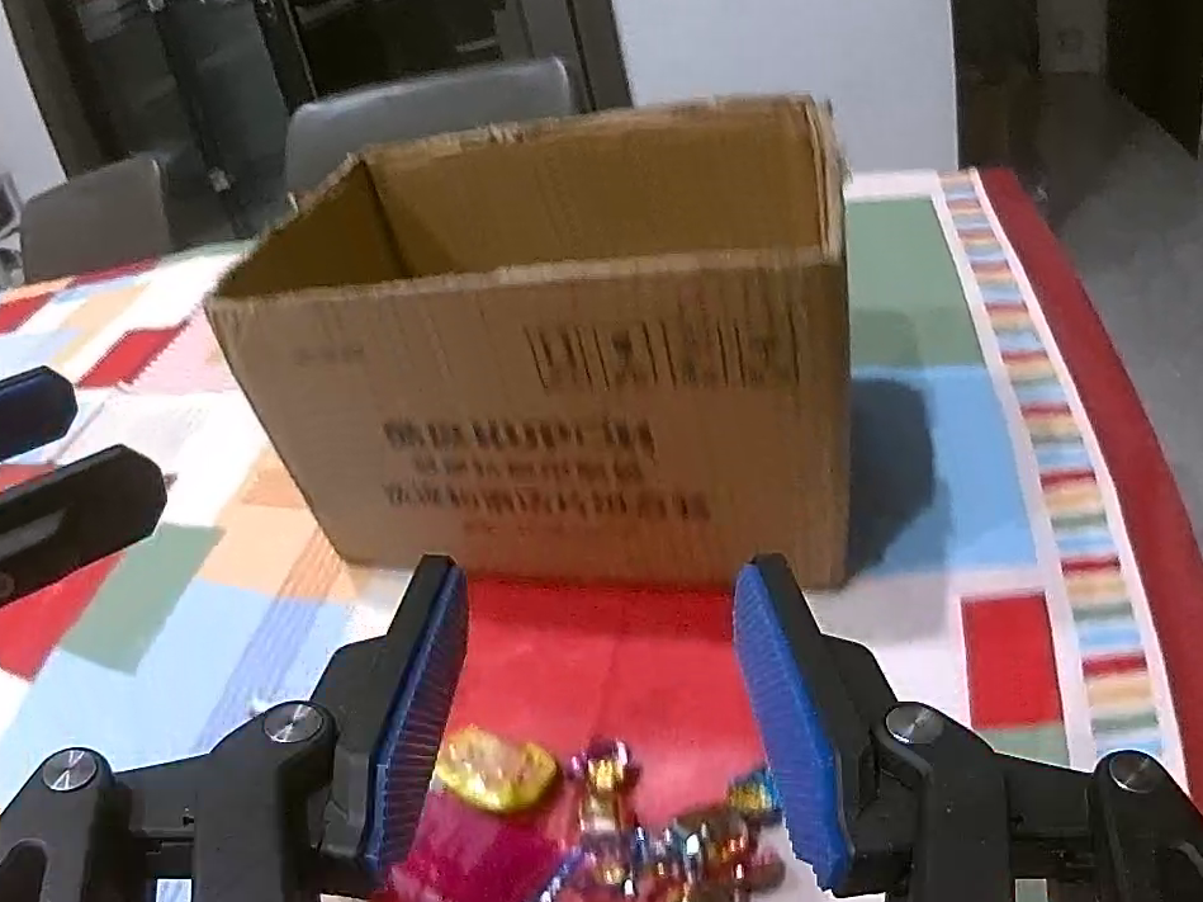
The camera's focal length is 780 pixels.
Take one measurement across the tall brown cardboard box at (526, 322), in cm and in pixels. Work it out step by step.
True span ≈ 20.5 cm
Edge pixels: (524, 126), (530, 575)
Span in pixels = sqrt((530 - 524)^2 + (575 - 126)^2) = 449 px
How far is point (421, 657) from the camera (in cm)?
9.4
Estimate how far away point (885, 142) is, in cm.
133.3
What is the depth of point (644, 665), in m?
0.286
